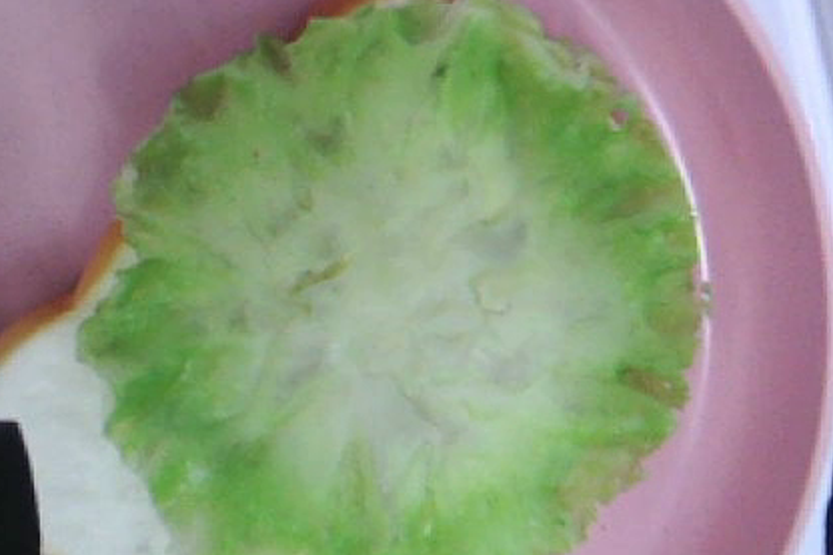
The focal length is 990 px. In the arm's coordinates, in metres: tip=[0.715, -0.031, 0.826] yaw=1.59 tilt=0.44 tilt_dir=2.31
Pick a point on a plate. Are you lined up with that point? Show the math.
Plate: pixel (3, 27)
Going straight down, the gripper lands at: (315, 378)
Error right in the image ~ -0.051 m
Error up in the image ~ 0.061 m
Image right, in the arm's axes = (cos(yaw), sin(yaw)) = (cos(1.59), sin(1.59)) = (-0.019, 1.000)
Image up, in the arm's axes = (-sin(yaw), cos(yaw)) = (-1.000, -0.019)
Move = error right * image right + error up * image up = -0.051 * (-0.019, 1.000) + 0.061 * (-1.000, -0.019) = (-0.060, -0.052) m
Goal = tip + move = (0.715, -0.031) + (-0.060, -0.052) = (0.655, -0.083) m
Length of the move = sqrt((-0.060)**2 + (-0.052)**2) = 0.079 m
Lined up (within 0.02 m)? 0.079 >= 0.02, so no
